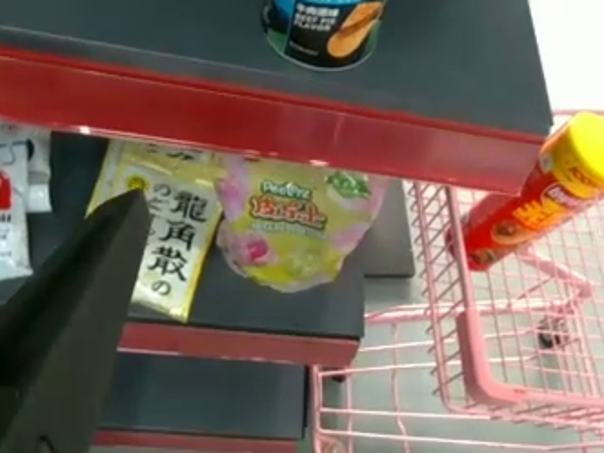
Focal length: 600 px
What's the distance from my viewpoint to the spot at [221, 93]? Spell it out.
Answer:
Three hundred twelve millimetres.
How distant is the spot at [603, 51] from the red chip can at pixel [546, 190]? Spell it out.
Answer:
One thousand six hundred seventy-seven millimetres.
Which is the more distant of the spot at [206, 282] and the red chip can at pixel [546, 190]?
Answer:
The spot at [206, 282].
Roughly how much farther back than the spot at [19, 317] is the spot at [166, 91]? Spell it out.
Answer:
Two hundred twenty-five millimetres.
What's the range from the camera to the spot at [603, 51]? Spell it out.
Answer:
One thousand nine hundred thirty-three millimetres.
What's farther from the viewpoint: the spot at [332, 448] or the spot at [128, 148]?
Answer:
The spot at [332, 448].
